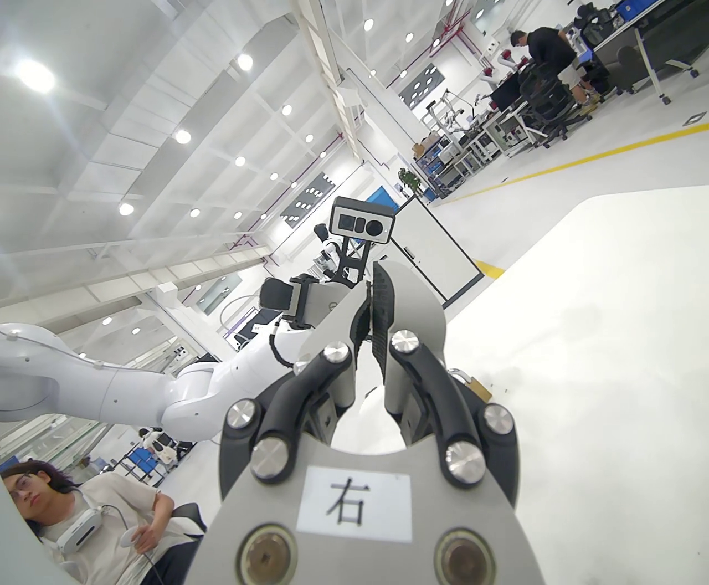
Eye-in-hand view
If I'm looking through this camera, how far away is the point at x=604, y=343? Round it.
It's about 0.25 meters away.
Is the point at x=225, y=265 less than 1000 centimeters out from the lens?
yep
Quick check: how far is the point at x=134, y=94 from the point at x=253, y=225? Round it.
I'd say 3.75 meters.
